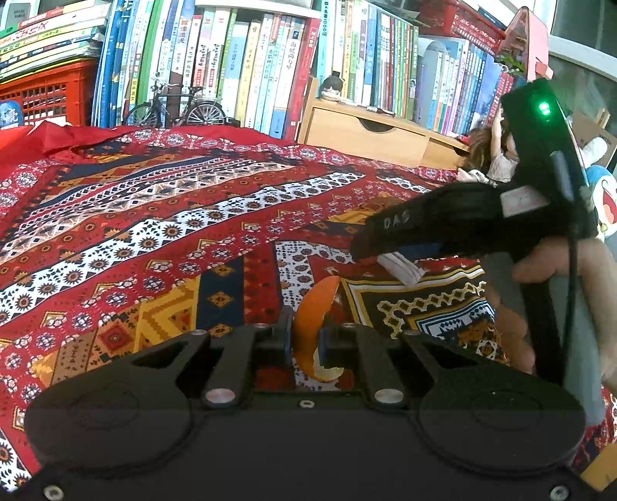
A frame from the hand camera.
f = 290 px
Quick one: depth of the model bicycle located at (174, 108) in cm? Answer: It's about 40.0 centimetres away.
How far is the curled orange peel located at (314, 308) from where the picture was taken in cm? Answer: 12.0 centimetres or so.
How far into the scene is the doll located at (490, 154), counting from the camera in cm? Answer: Depth: 53.4 centimetres.
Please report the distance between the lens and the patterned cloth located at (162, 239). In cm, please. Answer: I'd say 21.7 centimetres.
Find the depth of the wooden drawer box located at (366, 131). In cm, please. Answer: Depth: 47.6 centimetres.
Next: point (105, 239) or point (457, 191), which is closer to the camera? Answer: Point (457, 191) is the nearer one.
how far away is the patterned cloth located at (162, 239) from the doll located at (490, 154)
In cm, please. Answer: Around 65.0 centimetres.
